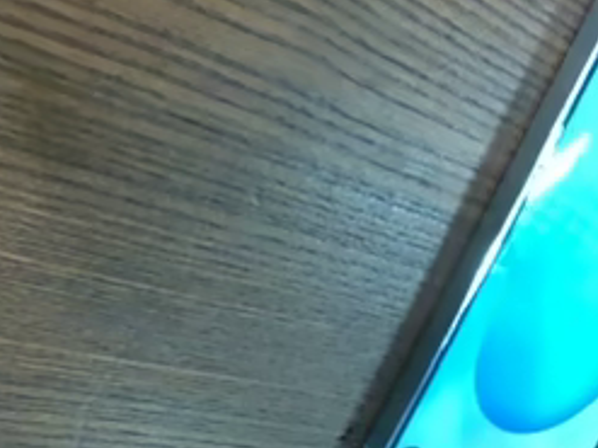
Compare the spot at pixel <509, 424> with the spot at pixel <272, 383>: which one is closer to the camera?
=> The spot at pixel <272, 383>.
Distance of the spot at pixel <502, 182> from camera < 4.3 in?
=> No.
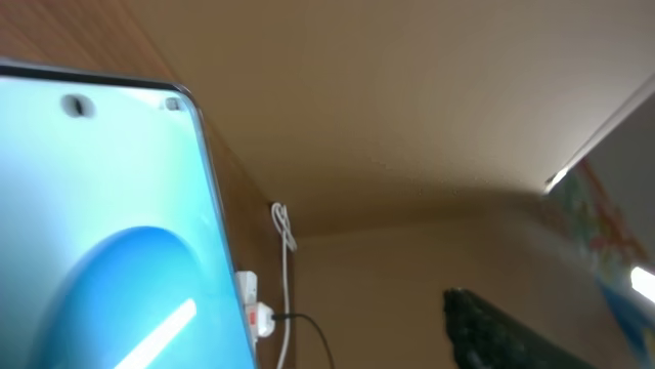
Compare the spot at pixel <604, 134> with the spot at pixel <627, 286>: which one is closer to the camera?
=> The spot at pixel <604, 134>.
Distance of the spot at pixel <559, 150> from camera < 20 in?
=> No.
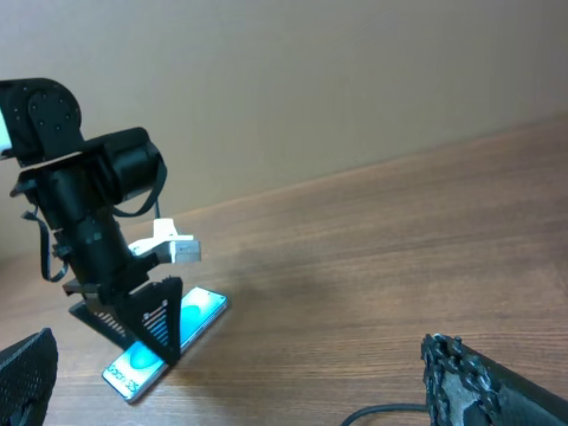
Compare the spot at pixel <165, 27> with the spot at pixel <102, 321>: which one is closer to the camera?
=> The spot at pixel <102, 321>.
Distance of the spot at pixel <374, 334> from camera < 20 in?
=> Yes.
